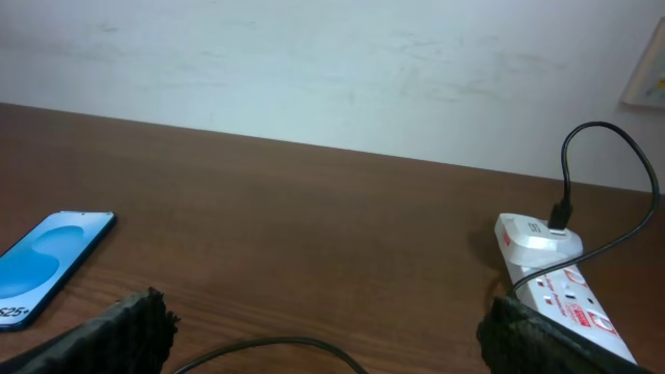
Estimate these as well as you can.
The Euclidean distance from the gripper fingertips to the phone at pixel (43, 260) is 36 centimeters.
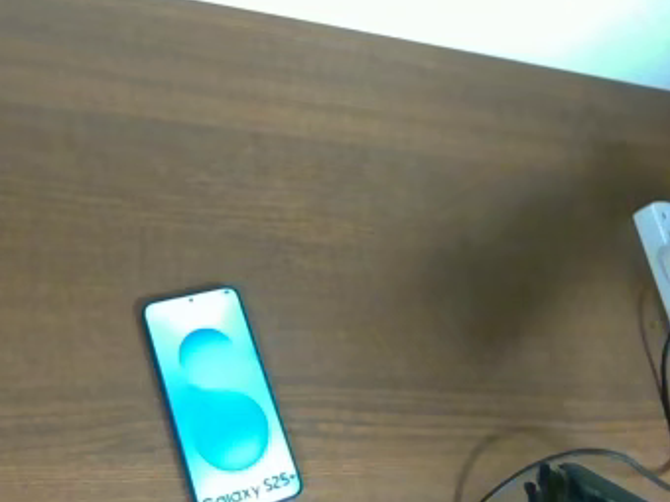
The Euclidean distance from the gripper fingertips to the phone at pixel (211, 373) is 36 centimeters.
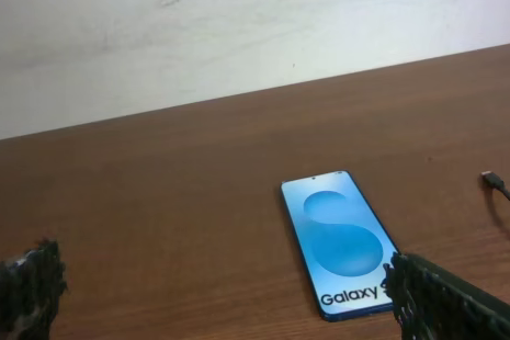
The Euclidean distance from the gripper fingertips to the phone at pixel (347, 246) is 23 centimeters.
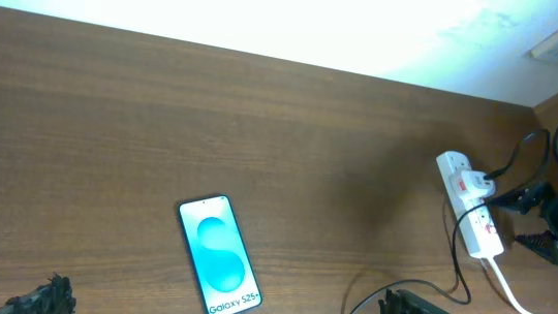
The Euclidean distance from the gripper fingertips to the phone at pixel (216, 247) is 36 centimeters.
